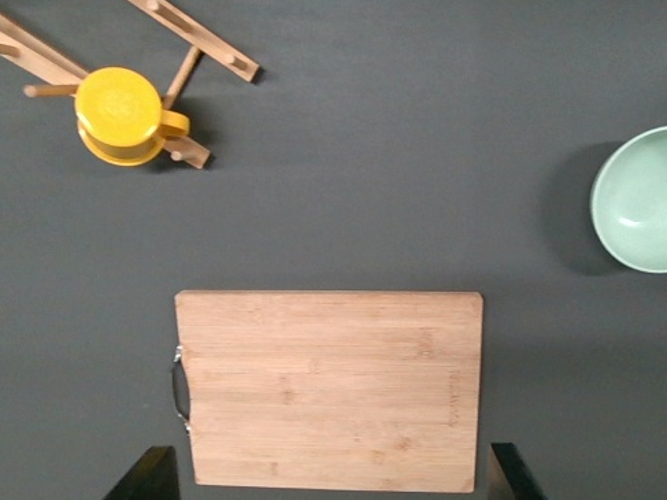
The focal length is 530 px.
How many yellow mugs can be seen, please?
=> There is one yellow mug.
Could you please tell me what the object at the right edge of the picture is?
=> It is a pale green bowl, partly cut off by the edge of the picture.
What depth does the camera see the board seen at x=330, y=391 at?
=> About 58.8cm
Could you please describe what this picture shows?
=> The picture looks down on a dark grey surface with a wooden cutting board at the bottom, a yellow mug on a wooden peg rack at the upper left, a pale green bowl at the right, and dark gripper fingers at the bottom edge.
